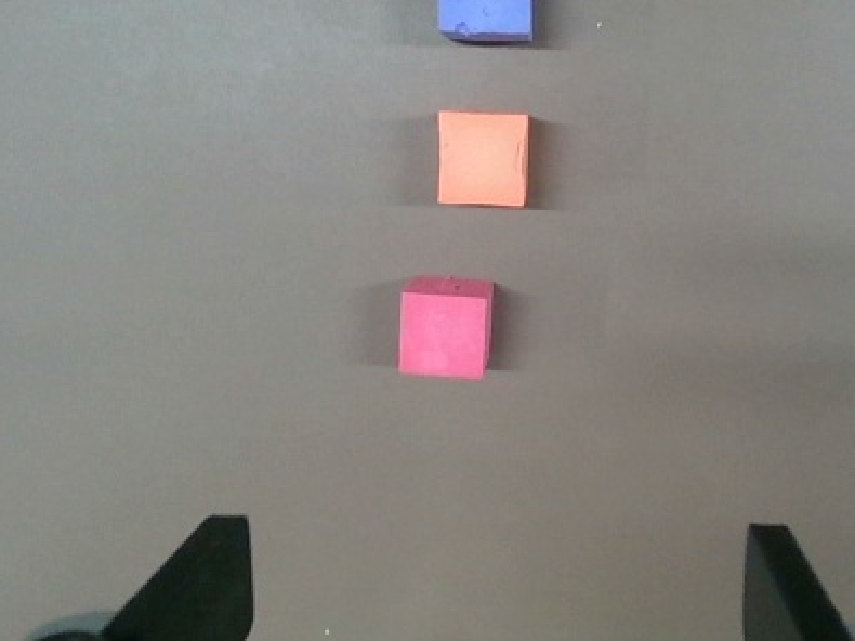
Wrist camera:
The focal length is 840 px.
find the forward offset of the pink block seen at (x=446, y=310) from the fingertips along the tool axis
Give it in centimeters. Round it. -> 42 cm
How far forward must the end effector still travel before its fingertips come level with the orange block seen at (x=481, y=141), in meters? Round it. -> 0.42 m
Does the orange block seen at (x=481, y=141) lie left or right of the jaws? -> Left
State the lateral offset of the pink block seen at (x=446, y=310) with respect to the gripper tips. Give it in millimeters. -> Left by 64 mm
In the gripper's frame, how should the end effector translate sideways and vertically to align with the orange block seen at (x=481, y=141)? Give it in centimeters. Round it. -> Left by 4 cm and up by 10 cm
